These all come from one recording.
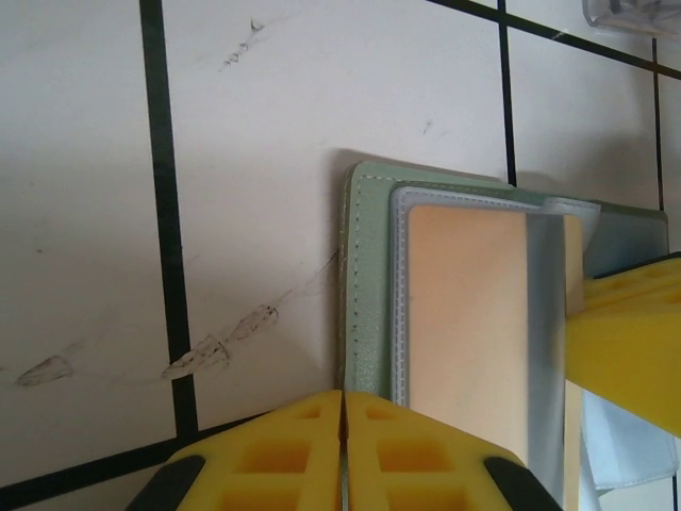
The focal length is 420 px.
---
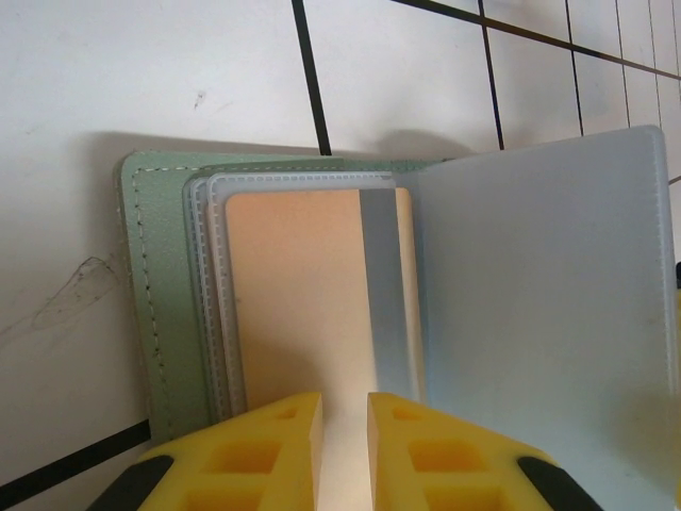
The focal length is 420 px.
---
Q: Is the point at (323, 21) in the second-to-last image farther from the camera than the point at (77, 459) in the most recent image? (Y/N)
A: Y
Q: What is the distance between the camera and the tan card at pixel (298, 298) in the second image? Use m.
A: 0.095m
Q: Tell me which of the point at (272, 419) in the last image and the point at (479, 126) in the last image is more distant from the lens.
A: the point at (479, 126) in the last image
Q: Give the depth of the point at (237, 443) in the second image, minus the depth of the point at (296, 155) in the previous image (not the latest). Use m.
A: -0.020m
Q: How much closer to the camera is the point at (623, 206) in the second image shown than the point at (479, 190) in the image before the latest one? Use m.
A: 0.027m
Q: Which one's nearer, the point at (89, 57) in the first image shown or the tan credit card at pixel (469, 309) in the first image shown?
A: the point at (89, 57) in the first image shown
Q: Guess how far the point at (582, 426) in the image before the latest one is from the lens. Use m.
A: 0.130m
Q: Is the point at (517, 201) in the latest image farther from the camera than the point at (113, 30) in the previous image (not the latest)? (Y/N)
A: Y
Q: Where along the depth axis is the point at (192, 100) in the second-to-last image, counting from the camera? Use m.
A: 0.080m
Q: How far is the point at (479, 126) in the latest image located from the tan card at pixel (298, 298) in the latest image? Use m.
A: 0.116m
